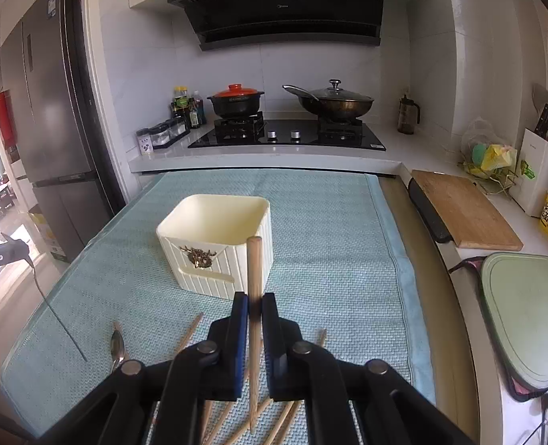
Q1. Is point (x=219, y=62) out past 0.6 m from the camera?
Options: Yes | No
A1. Yes

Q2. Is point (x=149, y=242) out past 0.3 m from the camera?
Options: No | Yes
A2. Yes

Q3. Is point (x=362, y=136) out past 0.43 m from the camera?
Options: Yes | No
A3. Yes

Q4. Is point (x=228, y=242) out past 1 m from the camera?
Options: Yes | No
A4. No

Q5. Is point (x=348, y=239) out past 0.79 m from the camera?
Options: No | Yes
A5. No

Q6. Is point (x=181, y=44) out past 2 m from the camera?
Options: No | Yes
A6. No

